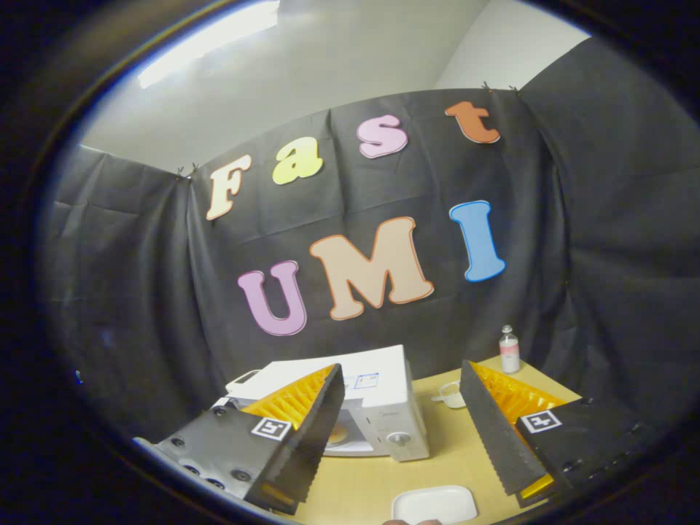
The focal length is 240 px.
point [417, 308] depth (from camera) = 76.8 centimetres.
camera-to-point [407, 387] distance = 36.2 centimetres.
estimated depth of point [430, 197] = 76.7 centimetres.
